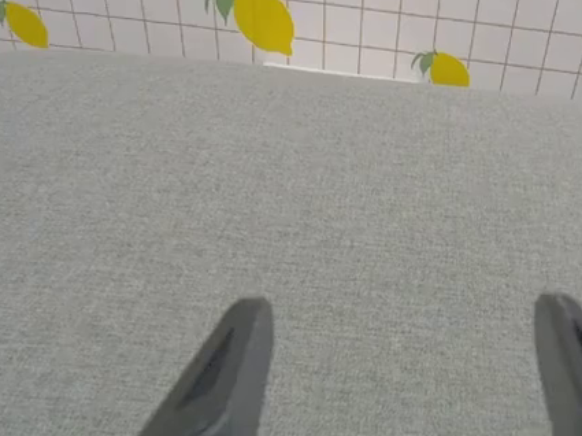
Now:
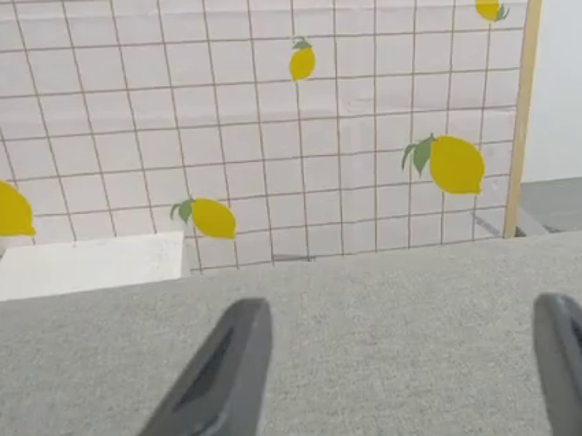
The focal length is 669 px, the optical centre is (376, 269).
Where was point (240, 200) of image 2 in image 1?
[479, 63]
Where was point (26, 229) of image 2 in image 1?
[284, 48]
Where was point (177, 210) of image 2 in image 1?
[419, 60]
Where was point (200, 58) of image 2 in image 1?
out of view
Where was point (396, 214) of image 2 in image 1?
out of view
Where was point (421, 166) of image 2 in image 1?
out of view
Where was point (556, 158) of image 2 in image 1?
out of view
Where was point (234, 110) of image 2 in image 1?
out of view
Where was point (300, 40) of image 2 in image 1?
out of view
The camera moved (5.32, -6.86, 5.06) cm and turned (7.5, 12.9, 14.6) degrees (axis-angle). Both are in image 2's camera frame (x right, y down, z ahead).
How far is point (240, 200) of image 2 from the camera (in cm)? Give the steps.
Match in image 1: (479, 63)
Lens distortion: small
With the camera's turn undone = (479, 63) rotated by (-7.5, -12.9, -14.6) degrees = (286, 156)
Shift in x = 286 − 240 = 46 px
Pixels from centre = 286 − 376 = -90 px
Depth = (focal length × move right − pixels from centre × move ahead) / shift = (669 × 5.32 − (-90) × 5.06) / 46 = (3559.08 − (-455.4)) / 46 = 4014.48 / 46 = 87.3 cm
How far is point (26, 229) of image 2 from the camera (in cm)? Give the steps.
Match in image 1: (284, 48)
Lens distortion: small
With the camera's turn undone = (284, 48) rotated by (-7.5, -12.9, -14.6) degrees = (85, 180)
Shift in x = 85 − 26 = 59 px
Pixels from centre = 85 − 376 = -291 px
Depth = (focal length × move right − pixels from centre × move ahead) / shift = (669 × 5.32 − (-291) × 5.06) / 59 = (3559.08 − (-1472.46)) / 59 = 5031.54 / 59 = 85.3 cm
